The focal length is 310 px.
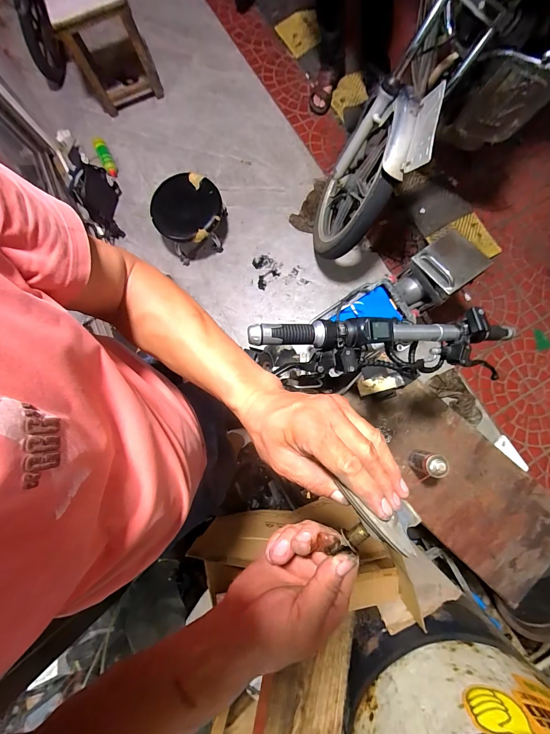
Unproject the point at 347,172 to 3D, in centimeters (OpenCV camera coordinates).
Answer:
(29.7, -78.6, 128.8)

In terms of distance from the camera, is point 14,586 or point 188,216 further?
point 188,216

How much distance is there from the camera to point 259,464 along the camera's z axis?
1.375 meters

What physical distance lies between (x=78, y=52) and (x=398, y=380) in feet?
6.643

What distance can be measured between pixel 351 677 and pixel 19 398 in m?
1.107

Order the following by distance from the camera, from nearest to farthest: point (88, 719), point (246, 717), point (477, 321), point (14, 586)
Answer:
point (14, 586) < point (88, 719) < point (477, 321) < point (246, 717)

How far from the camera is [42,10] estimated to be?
147.2cm

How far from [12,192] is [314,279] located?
1362 millimetres

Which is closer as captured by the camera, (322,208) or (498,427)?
(498,427)

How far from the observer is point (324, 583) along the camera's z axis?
0.828 feet

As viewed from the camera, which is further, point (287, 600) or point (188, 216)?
point (188, 216)

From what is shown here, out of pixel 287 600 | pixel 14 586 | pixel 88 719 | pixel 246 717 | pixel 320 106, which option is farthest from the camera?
pixel 320 106

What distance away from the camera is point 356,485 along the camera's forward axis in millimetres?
239

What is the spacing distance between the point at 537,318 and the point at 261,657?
1830mm

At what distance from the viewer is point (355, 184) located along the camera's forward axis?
4.074 ft

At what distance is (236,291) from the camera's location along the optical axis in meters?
1.560

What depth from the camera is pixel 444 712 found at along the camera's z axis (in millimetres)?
601

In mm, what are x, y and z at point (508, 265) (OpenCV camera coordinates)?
(1168, -506, 1558)

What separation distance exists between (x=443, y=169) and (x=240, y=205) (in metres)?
1.032

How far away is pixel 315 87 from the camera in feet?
5.394

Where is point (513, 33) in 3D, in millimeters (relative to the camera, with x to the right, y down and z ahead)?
(716, -998, 957)

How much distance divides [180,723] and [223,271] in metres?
1.525

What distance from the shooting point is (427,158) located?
35.90 inches
